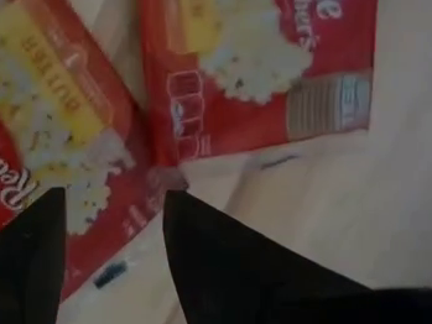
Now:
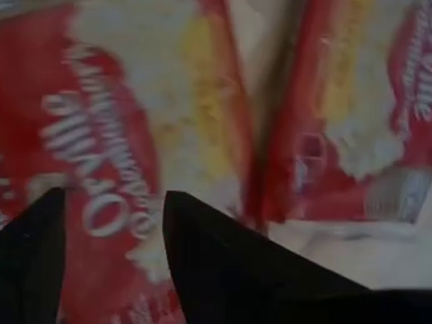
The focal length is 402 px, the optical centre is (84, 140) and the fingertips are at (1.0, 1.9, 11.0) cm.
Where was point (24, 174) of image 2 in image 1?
out of view
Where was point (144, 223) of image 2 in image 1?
[15, 196]
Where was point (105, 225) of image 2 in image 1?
out of view
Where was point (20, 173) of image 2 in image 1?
out of view
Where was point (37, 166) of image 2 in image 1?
out of view
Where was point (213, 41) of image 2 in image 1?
[35, 18]
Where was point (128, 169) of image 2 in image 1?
out of view
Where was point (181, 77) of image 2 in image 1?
[9, 61]
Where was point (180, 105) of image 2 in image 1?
[19, 86]
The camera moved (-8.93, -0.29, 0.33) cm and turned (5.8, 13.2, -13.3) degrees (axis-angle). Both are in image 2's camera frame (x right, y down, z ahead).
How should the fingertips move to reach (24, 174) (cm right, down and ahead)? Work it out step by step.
Same point in image 1: out of view, so can't triangulate
Estimated depth ≈ 12.7 cm
Right of the camera = (x − centre x) × depth / focal length = (24 − 84) × 12.7 / 402 = -1.9 cm
Down from the camera = (y − centre y) × depth / focal length = (174 − 140) × 12.7 / 402 = 1.1 cm
Offset = (right, down, depth) − fingertips = (-1.9, 1.1, 12.7) − (1.0, 1.9, 11.0) = (-2.9, -0.8, 1.7) cm
Would the fingertips close on that exact spot? no
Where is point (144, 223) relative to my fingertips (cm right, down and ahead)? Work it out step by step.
Same point in image 1: (15, 196)
Lens distortion: small
Without the rotation = (15, 196) rotated by (-5.8, -13.2, 13.3) degrees = (-105, 213)
Shift in x = -105 − 144 = -249 px
Pixels from centre = -105 − 84 = -189 px
Depth = (focal length × move right − pixels from centre × move ahead) / shift = (402 × (-8.93) − (-189) × 0.33) / (-249) = (-3589.86 − (-62.37)) / (-249) = -3527.49 / (-249) = 14.2 cm
Right of the camera = (x − centre x) × depth / focal length = (144 − 84) × 14.2 / 402 = 2.1 cm
Down from the camera = (y − centre y) × depth / focal length = (223 − 140) × 14.2 / 402 = 2.9 cm
Offset = (right, down, depth) − fingertips = (2.1, 2.9, 14.2) − (1.0, 1.9, 11.0) = (1.1, 1.0, 3.2) cm
Would the fingertips close on that exact spot? no
